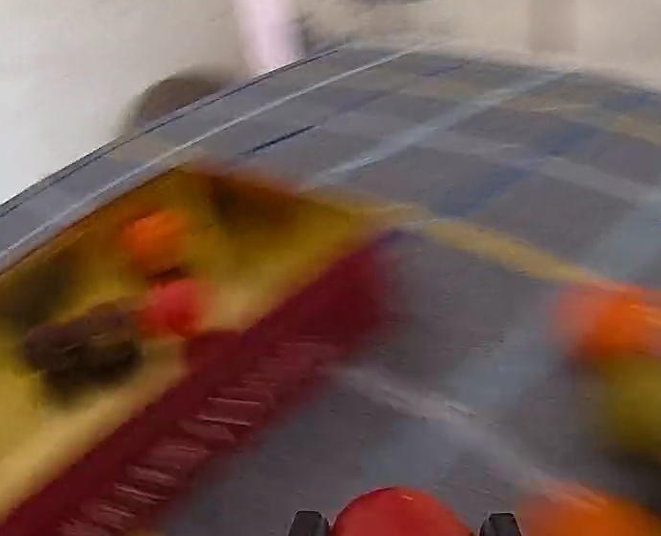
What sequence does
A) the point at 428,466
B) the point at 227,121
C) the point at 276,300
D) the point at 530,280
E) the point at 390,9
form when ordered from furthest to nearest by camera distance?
1. the point at 390,9
2. the point at 227,121
3. the point at 530,280
4. the point at 276,300
5. the point at 428,466

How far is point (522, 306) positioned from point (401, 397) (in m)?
0.074

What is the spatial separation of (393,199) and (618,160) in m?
0.158

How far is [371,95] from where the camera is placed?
1.846 ft

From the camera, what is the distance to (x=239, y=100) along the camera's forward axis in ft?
2.118

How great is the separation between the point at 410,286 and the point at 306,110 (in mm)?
322

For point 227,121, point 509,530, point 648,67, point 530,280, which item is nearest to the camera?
point 509,530

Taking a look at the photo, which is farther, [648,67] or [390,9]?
[390,9]

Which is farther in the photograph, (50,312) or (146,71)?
(146,71)

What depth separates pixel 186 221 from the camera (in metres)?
0.364

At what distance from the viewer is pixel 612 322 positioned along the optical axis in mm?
203

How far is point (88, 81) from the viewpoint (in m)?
1.613

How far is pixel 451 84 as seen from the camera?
0.556m

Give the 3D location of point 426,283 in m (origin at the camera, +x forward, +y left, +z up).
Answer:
(0.284, -0.046, -0.007)

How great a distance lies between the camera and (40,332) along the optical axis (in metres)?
0.283

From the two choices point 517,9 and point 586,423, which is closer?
point 586,423

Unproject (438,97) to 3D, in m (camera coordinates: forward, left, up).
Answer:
(0.526, -0.094, 0.159)

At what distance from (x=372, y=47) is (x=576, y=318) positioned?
0.622 m

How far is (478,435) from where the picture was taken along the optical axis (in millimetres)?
202

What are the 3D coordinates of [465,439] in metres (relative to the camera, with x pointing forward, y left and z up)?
(0.201, -0.048, -0.061)

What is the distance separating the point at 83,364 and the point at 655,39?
97.0 centimetres

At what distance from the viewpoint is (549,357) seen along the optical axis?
0.227 metres

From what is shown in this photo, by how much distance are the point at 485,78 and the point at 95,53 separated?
1424mm
